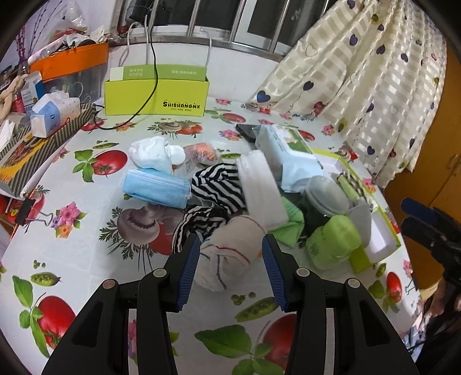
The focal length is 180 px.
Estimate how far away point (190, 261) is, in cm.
9.1
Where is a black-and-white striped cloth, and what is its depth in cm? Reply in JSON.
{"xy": [216, 186], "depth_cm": 21.1}
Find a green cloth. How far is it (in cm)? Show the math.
Location: (288, 233)
Endpoints: (282, 243), (295, 205)
Size in the image = sqrt((295 - 282)^2 + (243 - 205)^2) = 40 px
True size: about 5.1 cm
Distance = focal length * true size / size in the image = 180 * 5.1 / 40 = 22.9 cm
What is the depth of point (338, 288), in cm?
6.5
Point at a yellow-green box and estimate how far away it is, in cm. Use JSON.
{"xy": [175, 97], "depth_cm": 37.0}
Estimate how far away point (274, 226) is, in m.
0.202
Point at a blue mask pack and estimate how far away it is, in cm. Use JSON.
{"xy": [149, 185], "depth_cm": 19.7}
